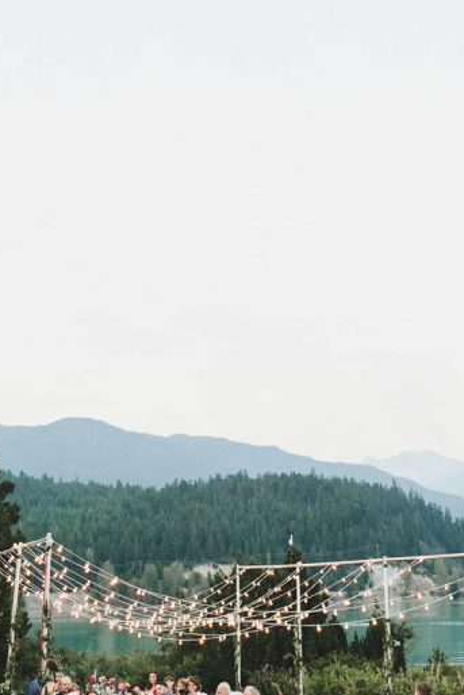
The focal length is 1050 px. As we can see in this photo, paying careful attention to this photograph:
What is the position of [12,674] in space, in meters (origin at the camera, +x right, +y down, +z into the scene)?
(-2.50, 3.74, 12.17)

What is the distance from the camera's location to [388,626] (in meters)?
14.0

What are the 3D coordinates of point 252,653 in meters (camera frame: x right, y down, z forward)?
(0.56, 8.40, 28.92)

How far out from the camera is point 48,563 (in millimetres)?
10015

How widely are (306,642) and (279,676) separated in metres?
2.25

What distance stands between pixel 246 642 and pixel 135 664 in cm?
799

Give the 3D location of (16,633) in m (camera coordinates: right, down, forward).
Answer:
(-2.62, 3.49, 12.96)

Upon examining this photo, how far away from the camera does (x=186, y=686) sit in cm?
1765

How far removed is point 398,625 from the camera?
26.6 m

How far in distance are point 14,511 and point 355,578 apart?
19380 millimetres

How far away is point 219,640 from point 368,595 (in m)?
12.2

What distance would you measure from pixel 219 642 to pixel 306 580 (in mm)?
8429

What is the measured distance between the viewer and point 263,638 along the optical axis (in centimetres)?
2901

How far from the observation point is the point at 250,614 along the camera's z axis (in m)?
26.2

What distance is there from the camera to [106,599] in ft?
68.3

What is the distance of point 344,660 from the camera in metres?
26.5

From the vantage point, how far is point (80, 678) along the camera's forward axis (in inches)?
1375

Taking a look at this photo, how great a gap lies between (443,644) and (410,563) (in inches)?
2494
